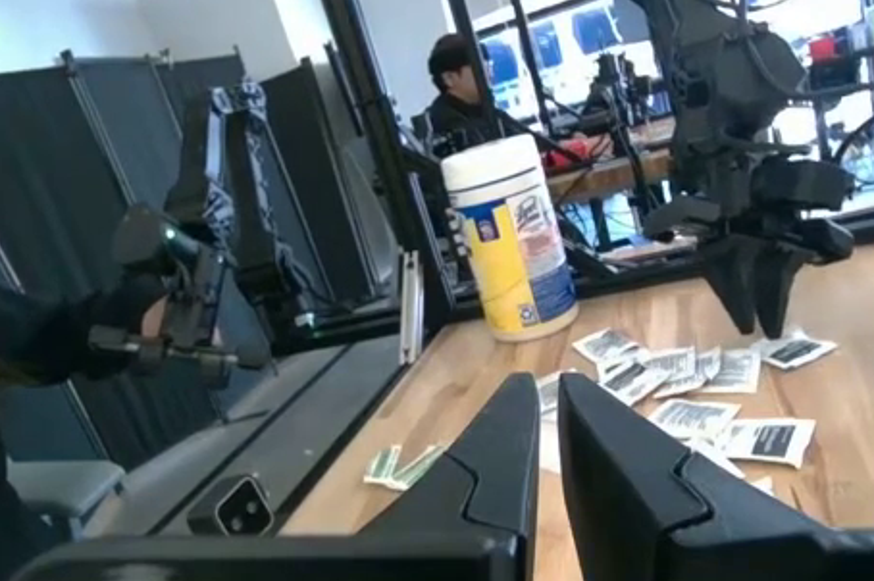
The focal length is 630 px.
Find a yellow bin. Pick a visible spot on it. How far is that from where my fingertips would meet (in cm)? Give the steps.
Where the fingertips would meet: pixel (559, 406), depth ≈ 10.9 cm
Yellow bin: pixel (491, 176), depth ≈ 65.0 cm
Forward = object depth − fingertip depth = 65.0 − 10.9 = 54.1 cm
Right of the fingertips ≈ -1.7 cm
Down from the fingertips ≈ -14.6 cm
Straight-line distance = √(forward² + right² + down²) = √(54.1² + (-1.7)² + (-14.6)²) = 56.1 cm
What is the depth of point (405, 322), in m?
0.78
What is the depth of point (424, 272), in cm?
82.2
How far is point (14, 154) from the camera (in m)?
2.65
